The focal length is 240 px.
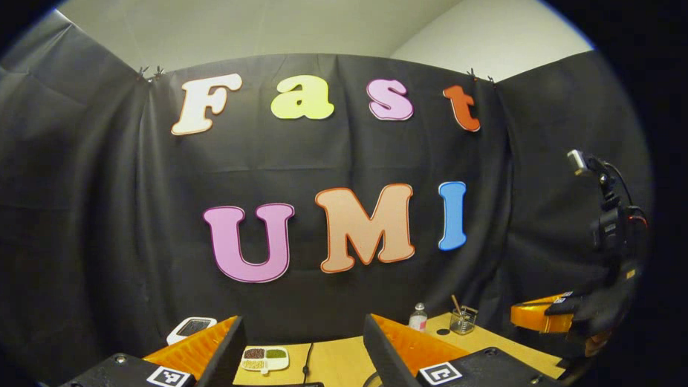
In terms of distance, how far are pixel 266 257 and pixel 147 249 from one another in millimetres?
442

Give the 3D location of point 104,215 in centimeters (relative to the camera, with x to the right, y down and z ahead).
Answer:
(-73.4, 6.2, 45.1)

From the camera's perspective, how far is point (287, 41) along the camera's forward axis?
1.080 meters

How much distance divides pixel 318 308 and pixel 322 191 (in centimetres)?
44.8

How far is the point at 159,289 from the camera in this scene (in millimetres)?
584

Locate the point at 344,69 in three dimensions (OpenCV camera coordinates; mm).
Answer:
(25, -559, 829)

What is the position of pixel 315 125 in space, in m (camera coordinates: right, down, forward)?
(-0.089, -0.263, 0.768)

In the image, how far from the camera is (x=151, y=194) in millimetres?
627

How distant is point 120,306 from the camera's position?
0.419 meters

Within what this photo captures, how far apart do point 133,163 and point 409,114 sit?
1.073 metres

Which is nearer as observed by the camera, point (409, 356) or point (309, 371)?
point (409, 356)

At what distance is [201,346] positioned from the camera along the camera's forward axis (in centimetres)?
7.9

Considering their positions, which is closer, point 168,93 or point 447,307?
point 168,93

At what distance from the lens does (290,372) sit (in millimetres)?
502

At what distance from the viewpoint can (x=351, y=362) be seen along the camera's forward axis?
56.7cm

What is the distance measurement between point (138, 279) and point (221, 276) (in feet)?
1.085

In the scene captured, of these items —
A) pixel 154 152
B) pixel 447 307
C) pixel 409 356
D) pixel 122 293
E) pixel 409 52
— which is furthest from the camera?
pixel 409 52

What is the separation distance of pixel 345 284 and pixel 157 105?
1.073m

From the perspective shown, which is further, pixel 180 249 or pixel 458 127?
pixel 458 127

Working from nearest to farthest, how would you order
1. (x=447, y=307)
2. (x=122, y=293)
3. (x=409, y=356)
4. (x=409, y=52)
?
(x=409, y=356) → (x=122, y=293) → (x=447, y=307) → (x=409, y=52)

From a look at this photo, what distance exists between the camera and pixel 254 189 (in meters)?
0.702

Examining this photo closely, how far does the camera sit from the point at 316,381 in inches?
18.29

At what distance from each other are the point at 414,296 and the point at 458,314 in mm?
204
